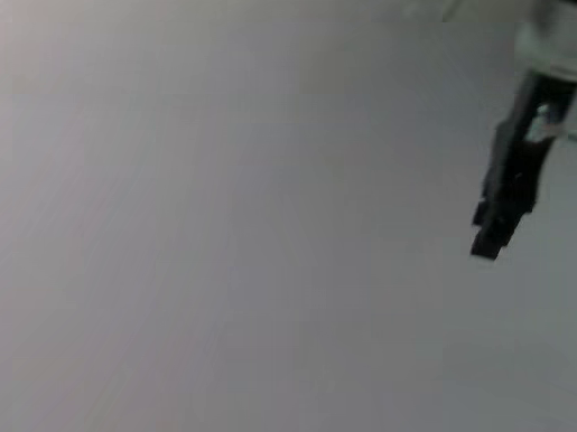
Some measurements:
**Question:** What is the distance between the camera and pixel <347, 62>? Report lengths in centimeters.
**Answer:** The camera is 92.3 cm from pixel <347, 62>.

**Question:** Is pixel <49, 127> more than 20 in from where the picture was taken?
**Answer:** yes

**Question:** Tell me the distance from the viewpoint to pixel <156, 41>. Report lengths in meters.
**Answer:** The camera is 1.020 m from pixel <156, 41>.

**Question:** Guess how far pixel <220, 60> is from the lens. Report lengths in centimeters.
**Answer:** Its depth is about 96.2 cm.

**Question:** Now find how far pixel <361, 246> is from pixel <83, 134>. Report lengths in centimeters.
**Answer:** Straight line: 39.6 cm.

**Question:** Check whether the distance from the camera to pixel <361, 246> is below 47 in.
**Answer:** yes

